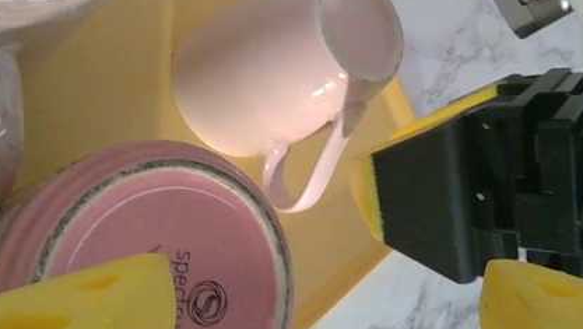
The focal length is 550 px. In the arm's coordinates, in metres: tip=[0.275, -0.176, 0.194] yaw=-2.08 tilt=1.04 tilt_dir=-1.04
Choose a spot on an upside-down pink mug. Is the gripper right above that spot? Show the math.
Upside-down pink mug: at (228, 265)
Spot straight below the gripper: (47, 287)
Error right in the picture ≈ 0.019 m
Error up in the picture ≈ 0.006 m
Picture right, in the arm's axes = (cos(yaw), sin(yaw)) = (cos(-2.08), sin(-2.08)) = (-0.487, -0.873)
Picture up, in the arm's axes = (-sin(yaw), cos(yaw)) = (0.873, -0.487)
Move = error right × picture right + error up × picture up = 0.019 × (-0.487, -0.873) + 0.006 × (0.873, -0.487) = (-0.004, -0.020) m
Goal = tip + move = (0.275, -0.176) + (-0.004, -0.020) = (0.271, -0.196) m
Length of the move = √((-0.004)² + (-0.020)²) = 0.02040 m
Lined up (within 0.02 m)? 0.02040 ≥ 0.02, so no
